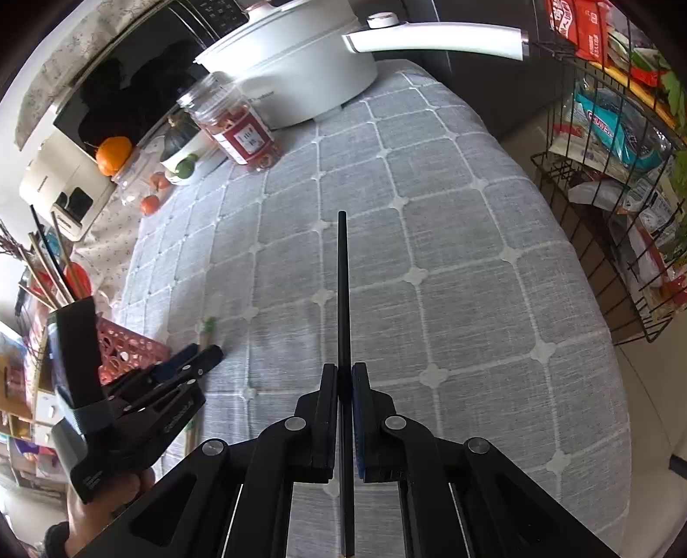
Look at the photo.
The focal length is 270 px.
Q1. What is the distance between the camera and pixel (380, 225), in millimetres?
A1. 214 mm.

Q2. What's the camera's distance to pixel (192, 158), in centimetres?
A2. 32.2 cm.

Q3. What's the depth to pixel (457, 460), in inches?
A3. 2.3 in.

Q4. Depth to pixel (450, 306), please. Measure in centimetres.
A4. 16.5 cm.

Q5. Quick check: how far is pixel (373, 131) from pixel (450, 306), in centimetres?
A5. 21.8 cm.

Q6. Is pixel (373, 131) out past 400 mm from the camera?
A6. No.

